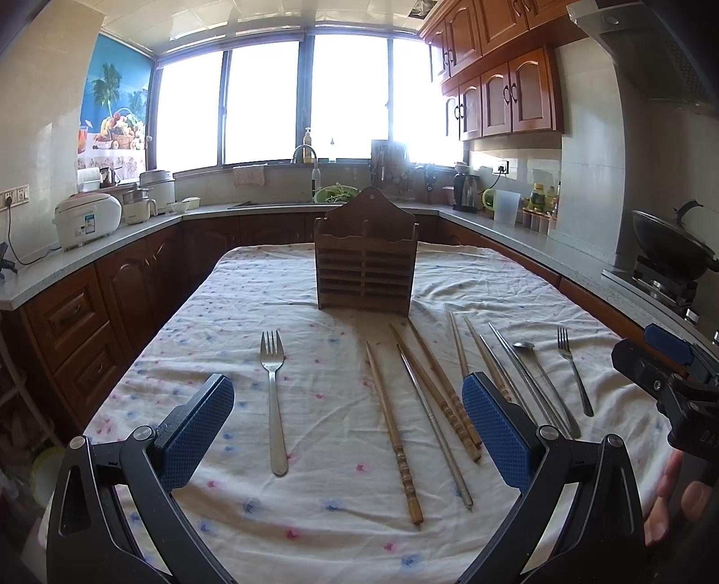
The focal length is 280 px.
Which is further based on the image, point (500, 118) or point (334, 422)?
point (500, 118)

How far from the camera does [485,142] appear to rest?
153.9 cm

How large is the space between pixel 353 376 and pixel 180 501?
213 millimetres

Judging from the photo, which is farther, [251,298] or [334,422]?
[251,298]

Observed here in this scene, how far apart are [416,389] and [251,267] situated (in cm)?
47.7

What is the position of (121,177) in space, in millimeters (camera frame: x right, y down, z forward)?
(-1650, -860, 1396)

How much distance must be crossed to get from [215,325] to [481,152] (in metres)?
2.171

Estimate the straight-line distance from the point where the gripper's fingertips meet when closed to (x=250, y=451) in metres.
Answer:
0.137

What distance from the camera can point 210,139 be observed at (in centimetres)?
179.2

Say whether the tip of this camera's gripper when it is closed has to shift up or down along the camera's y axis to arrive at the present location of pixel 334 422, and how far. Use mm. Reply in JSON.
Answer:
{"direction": "down", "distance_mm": 79}

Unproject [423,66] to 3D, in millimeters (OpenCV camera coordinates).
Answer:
(638, -1868, 1627)

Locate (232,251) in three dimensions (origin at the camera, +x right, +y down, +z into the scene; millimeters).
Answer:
(-301, -114, 691)

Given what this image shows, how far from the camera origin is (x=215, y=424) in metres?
0.085

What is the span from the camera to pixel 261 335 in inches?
14.04

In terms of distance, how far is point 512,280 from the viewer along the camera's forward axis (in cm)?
57.1

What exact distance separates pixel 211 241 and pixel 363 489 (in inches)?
59.28

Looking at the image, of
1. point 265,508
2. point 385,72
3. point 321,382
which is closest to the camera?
point 265,508

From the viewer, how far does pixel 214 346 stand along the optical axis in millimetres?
326

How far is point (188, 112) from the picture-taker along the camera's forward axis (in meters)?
1.660

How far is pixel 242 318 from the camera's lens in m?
0.395

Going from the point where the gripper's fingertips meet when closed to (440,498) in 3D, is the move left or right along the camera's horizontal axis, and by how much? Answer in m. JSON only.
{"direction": "right", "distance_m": 0.069}

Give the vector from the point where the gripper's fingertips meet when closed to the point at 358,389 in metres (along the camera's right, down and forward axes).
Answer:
(0.013, 0.061, 0.140)

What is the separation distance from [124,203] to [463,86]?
218.6 cm

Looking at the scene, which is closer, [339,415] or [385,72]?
[339,415]

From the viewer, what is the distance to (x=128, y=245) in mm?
883

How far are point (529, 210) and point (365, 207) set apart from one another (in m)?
1.093

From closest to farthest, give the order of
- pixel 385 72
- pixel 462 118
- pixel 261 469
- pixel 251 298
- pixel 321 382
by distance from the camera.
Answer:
pixel 261 469 → pixel 321 382 → pixel 251 298 → pixel 462 118 → pixel 385 72
